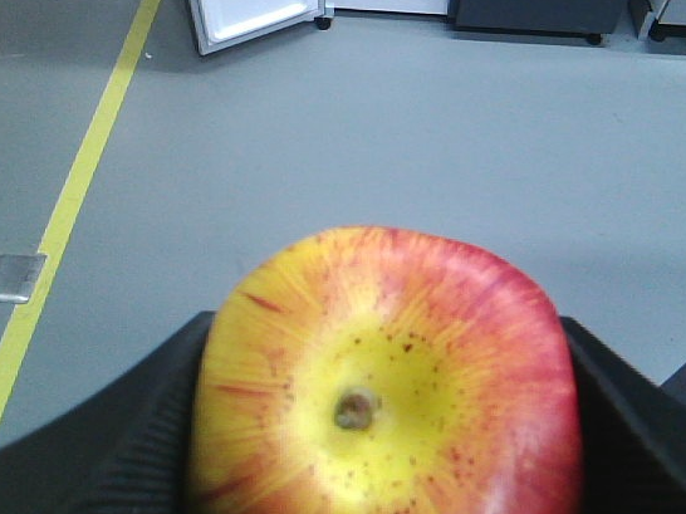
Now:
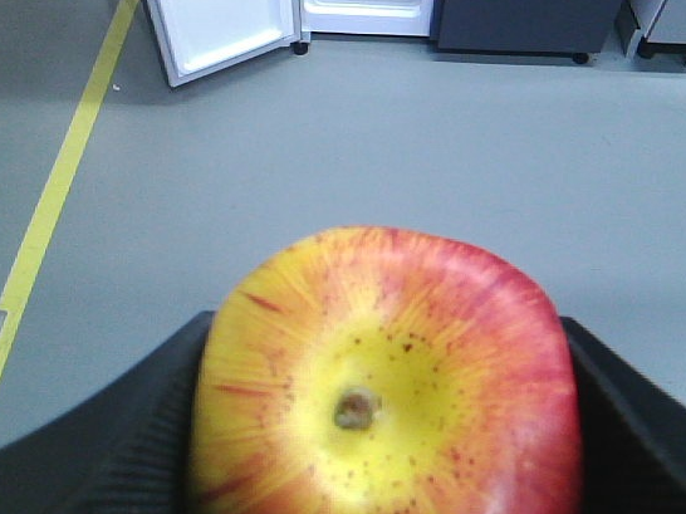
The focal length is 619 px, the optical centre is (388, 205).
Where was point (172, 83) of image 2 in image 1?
[202, 51]
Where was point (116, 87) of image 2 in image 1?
[148, 55]
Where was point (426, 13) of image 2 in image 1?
out of view
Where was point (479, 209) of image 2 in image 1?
[492, 176]
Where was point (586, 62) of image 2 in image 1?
[599, 42]
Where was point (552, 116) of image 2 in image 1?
[564, 93]
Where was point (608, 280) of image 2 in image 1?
[615, 245]
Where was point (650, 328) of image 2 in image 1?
[653, 290]
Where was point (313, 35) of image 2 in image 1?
[336, 11]
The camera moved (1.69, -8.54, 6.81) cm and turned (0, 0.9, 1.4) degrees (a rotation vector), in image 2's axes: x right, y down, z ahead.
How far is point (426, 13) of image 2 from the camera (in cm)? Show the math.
Match in image 1: out of view, so can't triangulate
Depth: about 175.0 cm
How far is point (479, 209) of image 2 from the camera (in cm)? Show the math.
Match in image 1: (492, 176)
Lens distortion: small
Corrected for the turn = (492, 176) rotated by (0, -0.9, -1.4) degrees = (481, 174)
Disparity in y = 174 - 209 = -35 px
Pixels from centre = 174 - 205 = -31 px
Depth = (focal length * move down - pixels from centre * move ahead) / disparity = (619 * (-8.54) - (-31) * 6.81) / (-35) = (-5286.26 - (-211.11)) / (-35) = -5075.15 / (-35) = 145.0 cm
